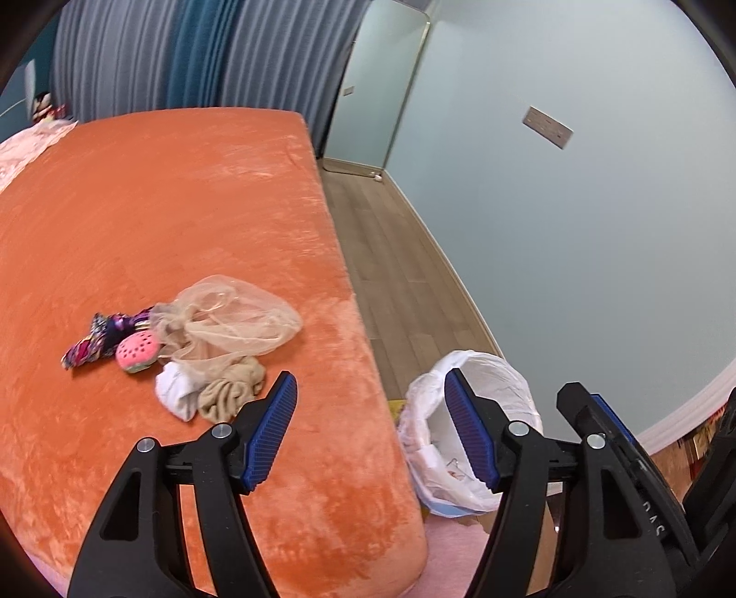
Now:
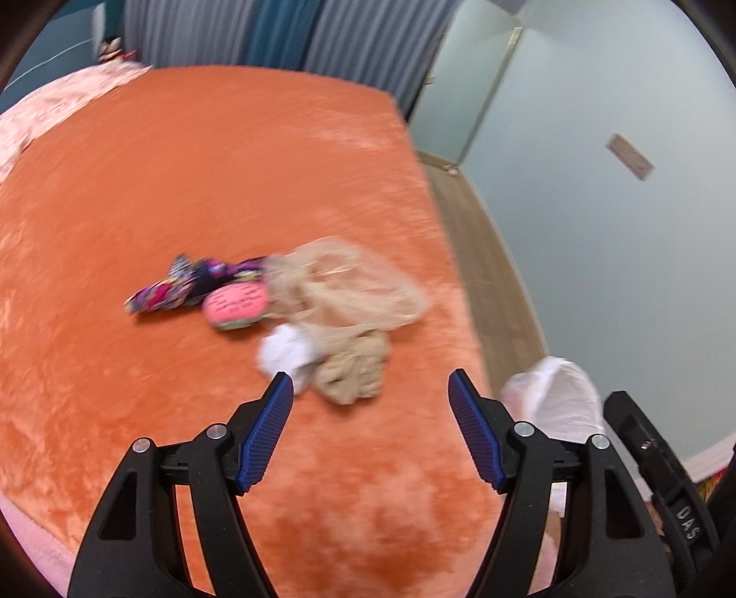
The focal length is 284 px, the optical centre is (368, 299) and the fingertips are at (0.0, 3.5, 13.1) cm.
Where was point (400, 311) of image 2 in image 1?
[268, 336]
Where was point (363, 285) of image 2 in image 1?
[244, 315]
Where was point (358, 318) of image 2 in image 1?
[232, 347]
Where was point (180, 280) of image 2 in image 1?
[95, 336]
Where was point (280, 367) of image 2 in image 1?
[169, 398]
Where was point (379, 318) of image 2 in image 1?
[249, 344]
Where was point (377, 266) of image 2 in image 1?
[254, 295]
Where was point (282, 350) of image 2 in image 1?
[169, 385]
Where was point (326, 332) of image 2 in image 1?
[202, 365]
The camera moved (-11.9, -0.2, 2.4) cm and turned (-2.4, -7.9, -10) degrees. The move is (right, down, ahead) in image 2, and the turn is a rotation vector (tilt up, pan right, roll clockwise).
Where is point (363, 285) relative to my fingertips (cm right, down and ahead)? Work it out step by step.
Same point in image 1: (244, 315)
Lens distortion: too large to triangulate
Depth ≈ 36.5 cm
Right of the camera = (x − centre x) × depth / focal length = (363 − 368) × 36.5 / 284 = -0.6 cm
Down from the camera = (y − centre y) × depth / focal length = (285 − 299) × 36.5 / 284 = -1.8 cm
Offset = (right, down, depth) − fingertips = (-0.6, -1.8, 36.5) − (0.0, 3.5, 13.1) = (-0.6, -5.3, 23.4) cm
Would the fingertips close on that exact spot? no
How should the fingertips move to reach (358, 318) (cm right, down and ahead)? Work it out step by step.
Same point in image 1: (232, 347)
Lens distortion: too large to triangulate
Depth ≈ 30.2 cm
Right of the camera = (x − centre x) × depth / focal length = (358 − 368) × 30.2 / 284 = -1.1 cm
Down from the camera = (y − centre y) × depth / focal length = (318 − 299) × 30.2 / 284 = 2.0 cm
Offset = (right, down, depth) − fingertips = (-1.1, 2.0, 30.2) − (0.0, 3.5, 13.1) = (-1.1, -1.5, 17.1) cm
Would the fingertips close on that exact spot? no
